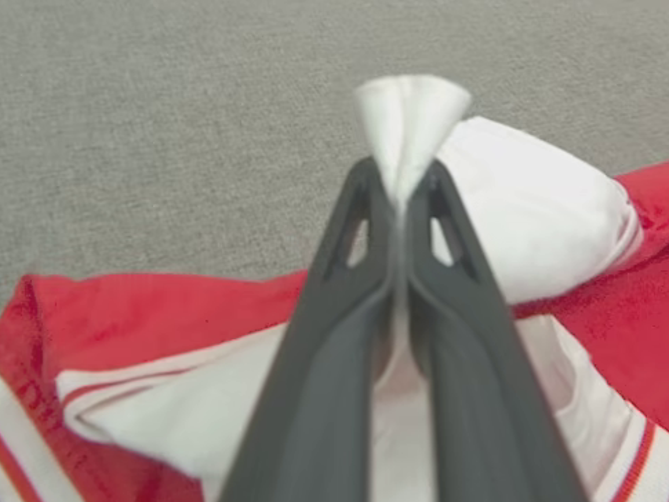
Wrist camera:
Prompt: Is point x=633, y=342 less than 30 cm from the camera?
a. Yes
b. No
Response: a.

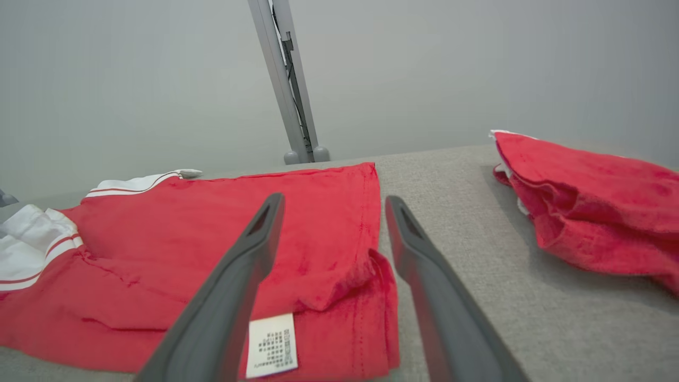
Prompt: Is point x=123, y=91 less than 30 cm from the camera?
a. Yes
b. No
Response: b.

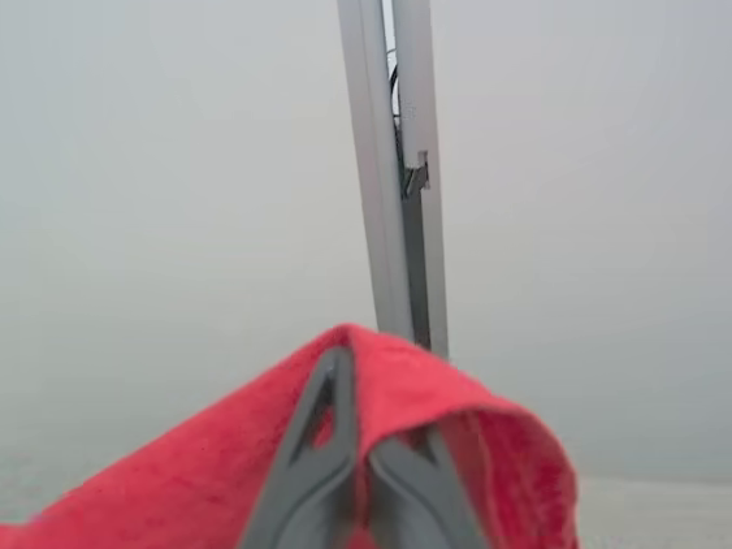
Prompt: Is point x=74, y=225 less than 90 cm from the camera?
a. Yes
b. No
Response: a.

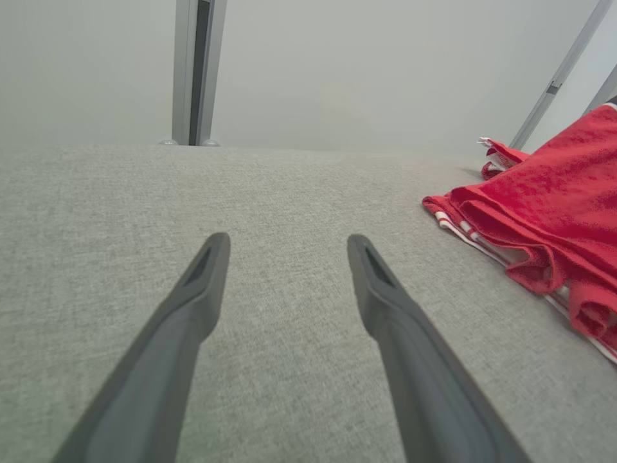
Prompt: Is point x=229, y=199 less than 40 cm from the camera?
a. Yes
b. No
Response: a.

